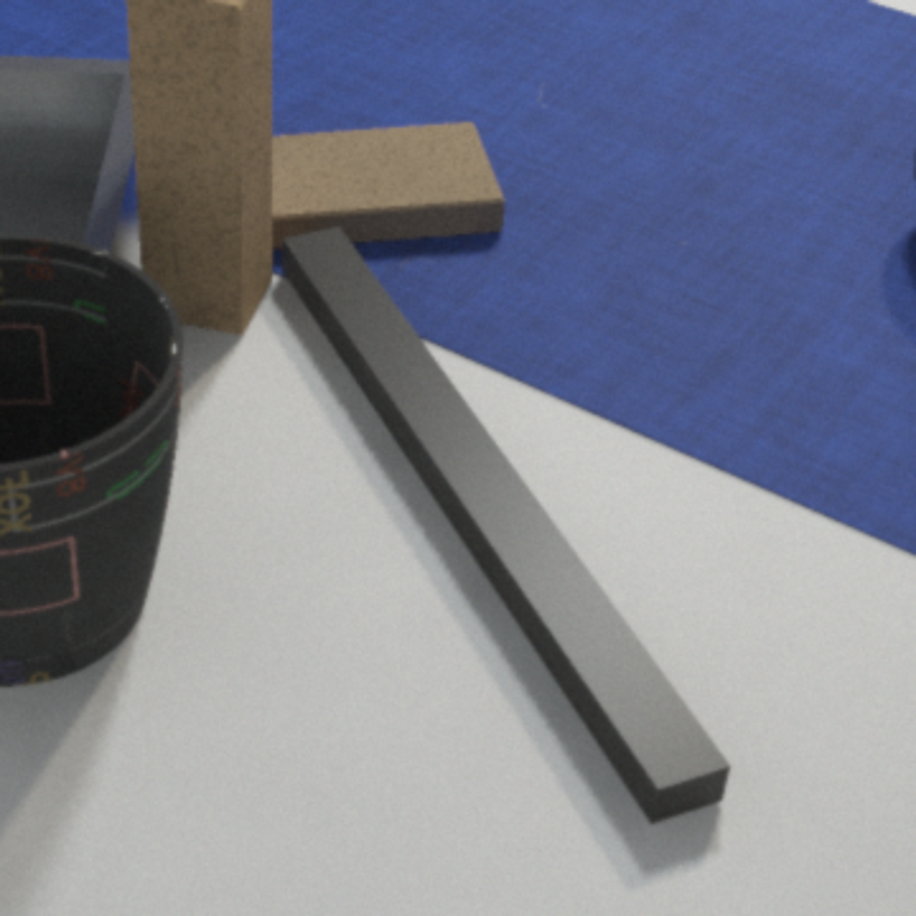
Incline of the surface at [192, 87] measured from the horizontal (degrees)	90 deg
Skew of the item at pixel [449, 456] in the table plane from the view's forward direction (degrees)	28 deg
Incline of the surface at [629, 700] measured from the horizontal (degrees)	0 deg
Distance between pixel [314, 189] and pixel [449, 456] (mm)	107 millimeters
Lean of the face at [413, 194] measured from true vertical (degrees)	88 deg
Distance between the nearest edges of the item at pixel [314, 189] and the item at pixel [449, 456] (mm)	6 millimeters
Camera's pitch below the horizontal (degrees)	41 deg
